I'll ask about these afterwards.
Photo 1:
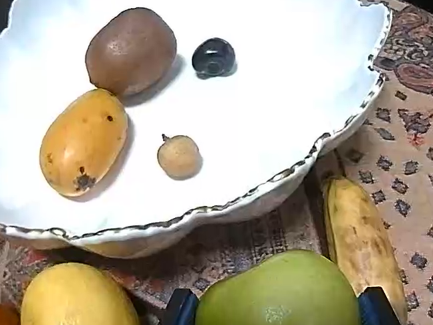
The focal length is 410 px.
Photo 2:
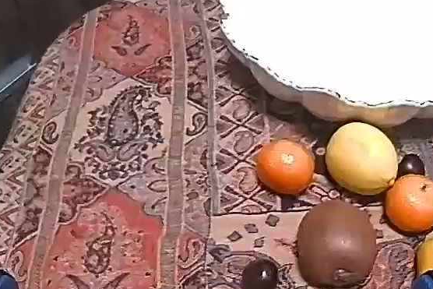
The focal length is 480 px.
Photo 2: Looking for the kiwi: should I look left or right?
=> Right
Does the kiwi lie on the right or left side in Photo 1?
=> Left
